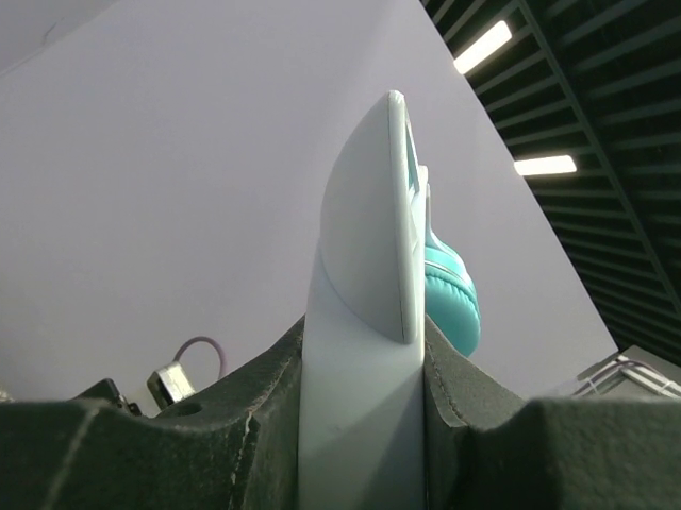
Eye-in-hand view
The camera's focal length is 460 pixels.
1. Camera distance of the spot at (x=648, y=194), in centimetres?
233 centimetres
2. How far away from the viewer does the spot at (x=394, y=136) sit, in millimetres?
113 millimetres
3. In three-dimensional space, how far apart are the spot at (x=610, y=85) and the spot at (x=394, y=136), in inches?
99 inches
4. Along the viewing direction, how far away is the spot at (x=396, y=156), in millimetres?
112 millimetres
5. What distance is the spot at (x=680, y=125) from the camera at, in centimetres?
189 centimetres
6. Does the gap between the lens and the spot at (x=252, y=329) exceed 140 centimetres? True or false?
false
